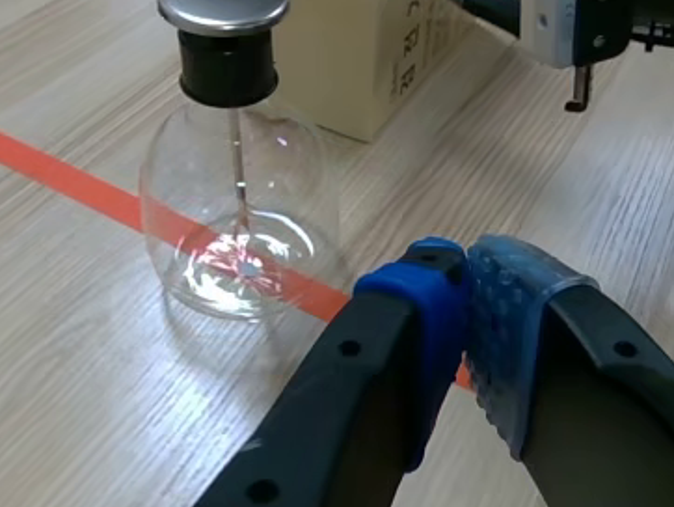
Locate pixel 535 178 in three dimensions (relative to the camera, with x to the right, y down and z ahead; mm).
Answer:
(123, -47, 444)

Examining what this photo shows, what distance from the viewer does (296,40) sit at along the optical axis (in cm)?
43.4

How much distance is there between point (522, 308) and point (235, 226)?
24.8cm

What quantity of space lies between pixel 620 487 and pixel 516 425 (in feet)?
0.089

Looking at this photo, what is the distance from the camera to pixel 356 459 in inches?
3.09

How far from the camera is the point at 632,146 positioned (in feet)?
1.526

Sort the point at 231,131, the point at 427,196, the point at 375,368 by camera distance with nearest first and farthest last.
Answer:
the point at 375,368 → the point at 231,131 → the point at 427,196

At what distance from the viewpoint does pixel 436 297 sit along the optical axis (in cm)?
10.7

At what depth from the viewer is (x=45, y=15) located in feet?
1.831

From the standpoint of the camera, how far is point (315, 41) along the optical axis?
427 millimetres

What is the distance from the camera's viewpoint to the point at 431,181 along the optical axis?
442mm

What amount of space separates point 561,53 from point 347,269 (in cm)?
15.9

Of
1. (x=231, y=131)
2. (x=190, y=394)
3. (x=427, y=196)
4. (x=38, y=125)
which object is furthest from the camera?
(x=38, y=125)

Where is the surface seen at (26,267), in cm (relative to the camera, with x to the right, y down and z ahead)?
(-15.9, 0.7, 39.5)

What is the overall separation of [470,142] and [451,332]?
36.9cm

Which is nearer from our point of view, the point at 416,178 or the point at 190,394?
the point at 190,394

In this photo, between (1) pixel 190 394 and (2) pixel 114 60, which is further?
(2) pixel 114 60

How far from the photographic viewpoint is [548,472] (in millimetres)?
101

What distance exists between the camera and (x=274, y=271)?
1.179 ft

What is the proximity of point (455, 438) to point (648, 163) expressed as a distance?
240 mm

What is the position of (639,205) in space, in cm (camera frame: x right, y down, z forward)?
(18.4, -2.9, 42.8)

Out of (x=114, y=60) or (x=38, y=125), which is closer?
(x=38, y=125)

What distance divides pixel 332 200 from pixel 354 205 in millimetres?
45
